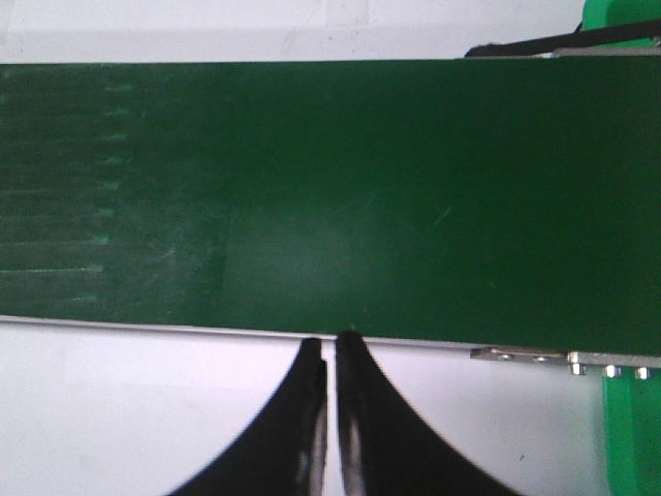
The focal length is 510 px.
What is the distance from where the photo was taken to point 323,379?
91mm

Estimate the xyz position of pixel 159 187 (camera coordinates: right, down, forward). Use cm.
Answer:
(-8.9, -2.6, 27.1)

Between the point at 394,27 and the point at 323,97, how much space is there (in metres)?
0.124

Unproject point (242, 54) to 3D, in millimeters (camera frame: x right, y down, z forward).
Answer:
(-62, -131, 370)

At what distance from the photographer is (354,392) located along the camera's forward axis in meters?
0.088

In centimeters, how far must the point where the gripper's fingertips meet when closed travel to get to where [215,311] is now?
14.6

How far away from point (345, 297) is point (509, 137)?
0.377 feet

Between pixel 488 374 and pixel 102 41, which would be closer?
pixel 488 374

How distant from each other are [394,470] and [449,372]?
248mm

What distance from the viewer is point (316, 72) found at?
278mm

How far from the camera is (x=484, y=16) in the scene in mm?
355

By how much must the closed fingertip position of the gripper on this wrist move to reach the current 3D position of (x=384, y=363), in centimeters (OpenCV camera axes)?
(3.1, 4.4, 18.8)

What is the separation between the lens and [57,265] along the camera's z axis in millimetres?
266

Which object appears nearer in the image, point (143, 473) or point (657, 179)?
point (657, 179)

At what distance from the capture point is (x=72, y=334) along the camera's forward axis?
1.080ft

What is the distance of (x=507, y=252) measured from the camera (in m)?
0.242

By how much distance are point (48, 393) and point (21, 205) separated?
0.123 metres

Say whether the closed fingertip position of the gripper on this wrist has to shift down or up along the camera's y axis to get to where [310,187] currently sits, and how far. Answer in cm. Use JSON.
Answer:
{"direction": "up", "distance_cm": 5.7}

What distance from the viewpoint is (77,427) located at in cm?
31.3

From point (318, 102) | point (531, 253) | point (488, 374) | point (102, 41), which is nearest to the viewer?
point (531, 253)

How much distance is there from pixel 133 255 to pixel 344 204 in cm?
11.1

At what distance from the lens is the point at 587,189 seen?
246mm

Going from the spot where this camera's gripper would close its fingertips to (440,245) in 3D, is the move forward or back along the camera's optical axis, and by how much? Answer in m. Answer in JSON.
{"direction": "forward", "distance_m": 0.130}

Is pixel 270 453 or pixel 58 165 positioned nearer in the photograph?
pixel 270 453

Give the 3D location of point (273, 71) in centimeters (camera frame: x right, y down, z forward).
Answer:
(-3.0, -9.0, 28.1)

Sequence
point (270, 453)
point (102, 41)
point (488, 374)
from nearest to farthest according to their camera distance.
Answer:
point (270, 453) < point (488, 374) < point (102, 41)

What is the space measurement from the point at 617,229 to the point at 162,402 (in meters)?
0.268
